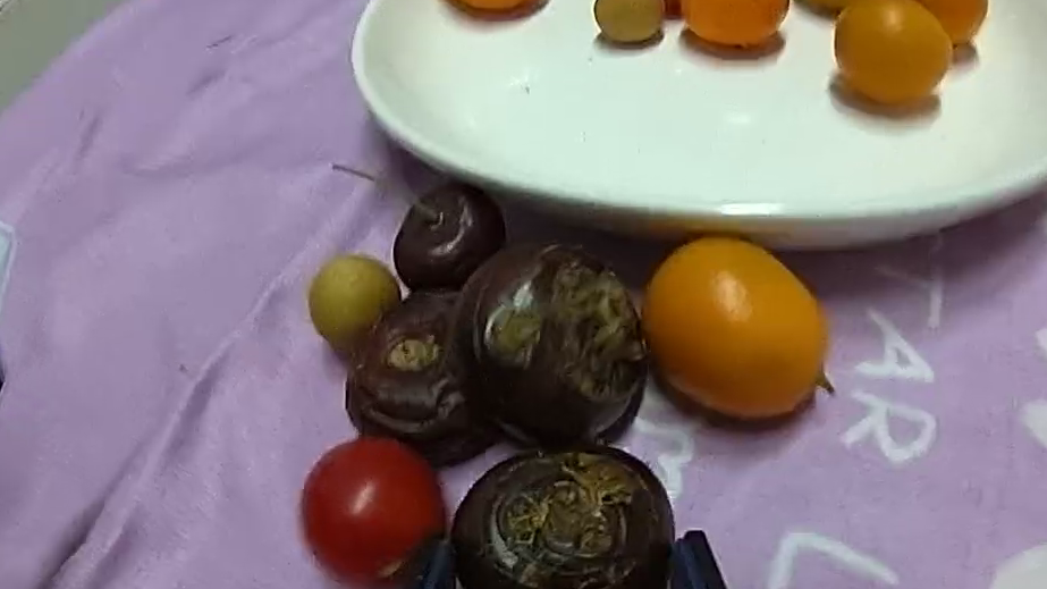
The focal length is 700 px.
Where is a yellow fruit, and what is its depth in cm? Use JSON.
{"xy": [352, 302], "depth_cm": 15.9}
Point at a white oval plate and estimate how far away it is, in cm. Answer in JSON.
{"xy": [576, 135], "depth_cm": 20.2}
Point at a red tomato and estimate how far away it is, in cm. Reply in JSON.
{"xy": [373, 511], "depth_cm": 12.2}
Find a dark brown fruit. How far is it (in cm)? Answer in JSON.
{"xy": [564, 545], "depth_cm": 11.6}
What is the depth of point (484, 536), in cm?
12.0
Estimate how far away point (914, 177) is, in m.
0.17
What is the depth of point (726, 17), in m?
0.20
